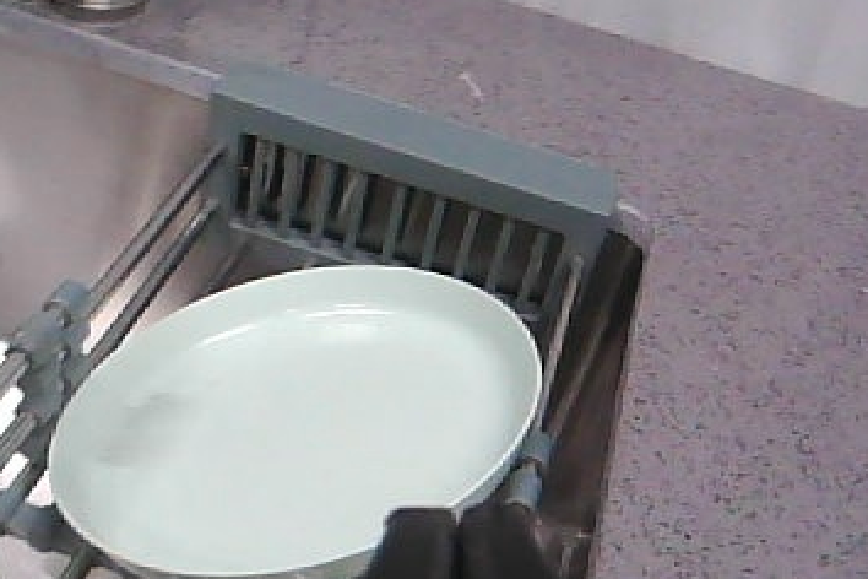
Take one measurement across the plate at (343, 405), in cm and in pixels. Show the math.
Physical size: about 17.7 cm
Endpoints: (78, 531), (520, 323)
Size in the image = sqrt((520 - 78)^2 + (531 - 323)^2) = 488 px
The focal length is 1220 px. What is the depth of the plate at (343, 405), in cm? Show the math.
Depth = focal length * physical size / size in the image = 1220 * 17.7 / 488 = 44.2 cm
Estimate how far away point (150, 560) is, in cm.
40.4
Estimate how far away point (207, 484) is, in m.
0.45
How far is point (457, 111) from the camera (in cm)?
59.2
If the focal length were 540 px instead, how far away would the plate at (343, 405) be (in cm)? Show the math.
Depth = focal length * physical size / size in the image = 540 * 17.7 / 488 = 19.6 cm
